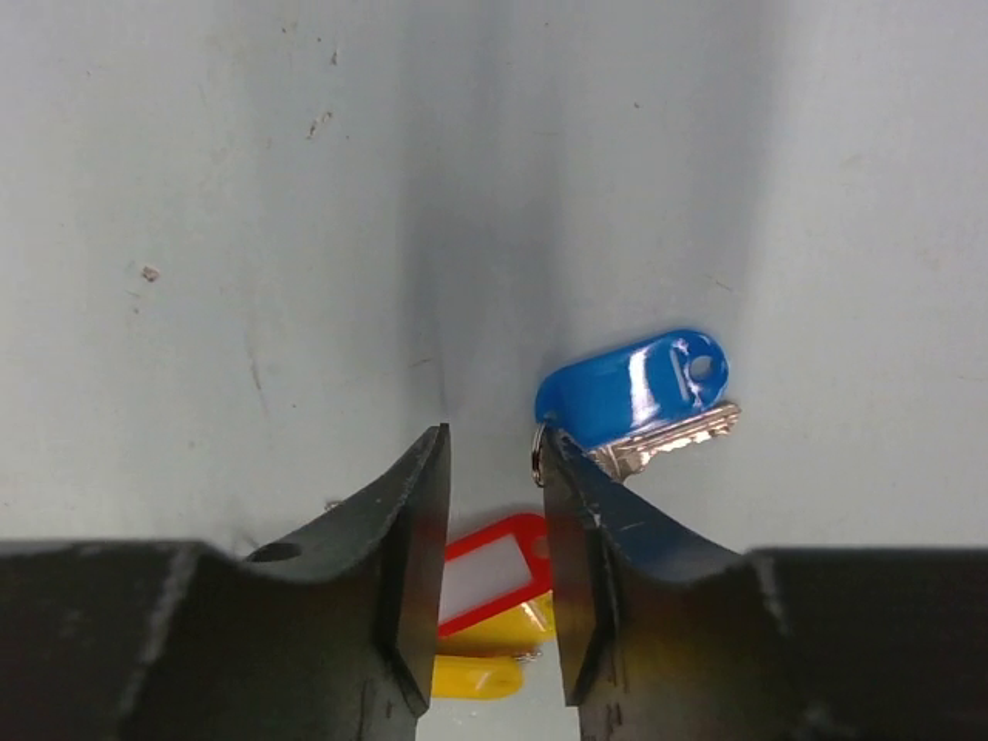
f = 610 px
The left/right gap between the gripper fingers and the blue tag measures 4.0 cm right.
The forward distance from the fingertips along the gripper's axis to the blue tag is 1.2 cm.
